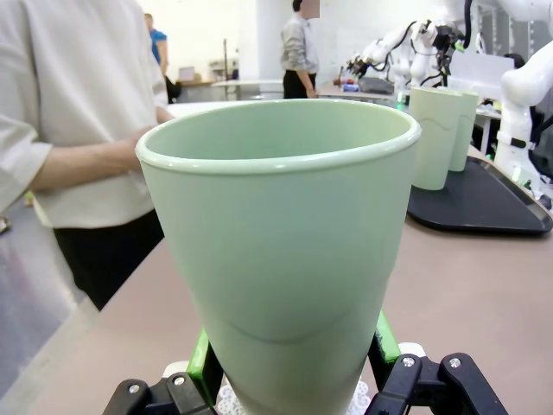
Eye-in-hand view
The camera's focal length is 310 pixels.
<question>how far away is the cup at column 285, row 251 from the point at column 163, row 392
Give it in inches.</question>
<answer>2.7 inches.</answer>
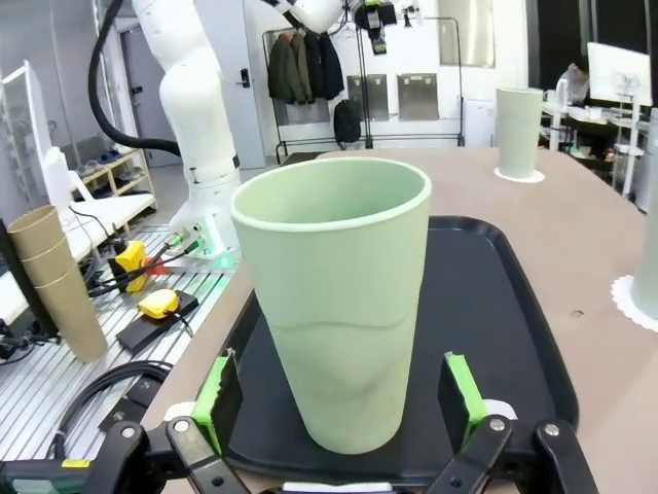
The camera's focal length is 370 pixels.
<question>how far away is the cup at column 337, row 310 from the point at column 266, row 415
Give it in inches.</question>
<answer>5.7 inches.</answer>
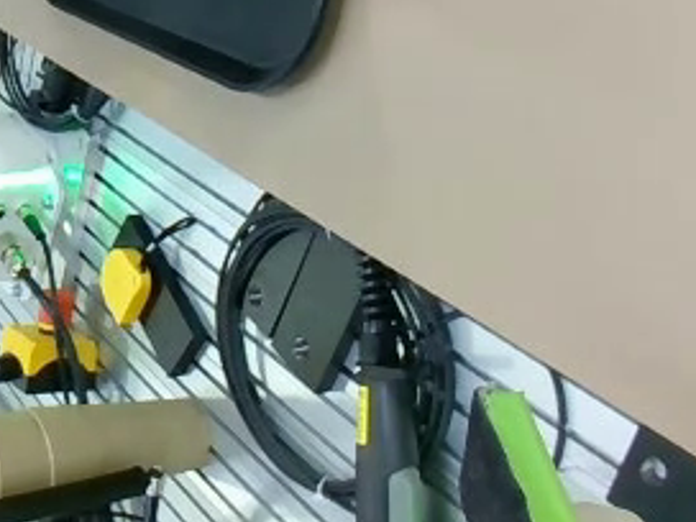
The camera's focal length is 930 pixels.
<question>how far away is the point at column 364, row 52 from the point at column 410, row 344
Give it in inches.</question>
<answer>8.9 inches.</answer>
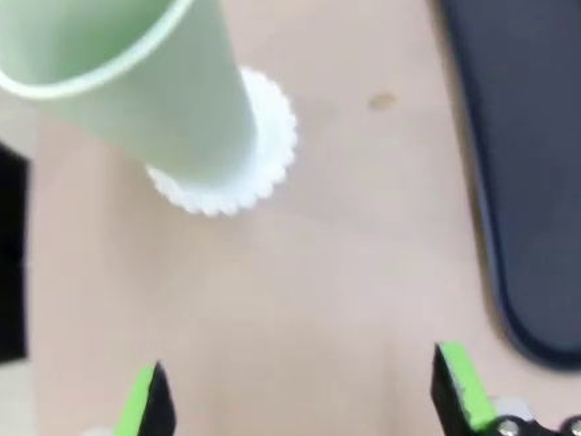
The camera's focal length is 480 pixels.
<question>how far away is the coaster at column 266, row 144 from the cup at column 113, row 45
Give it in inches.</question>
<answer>4.4 inches.</answer>
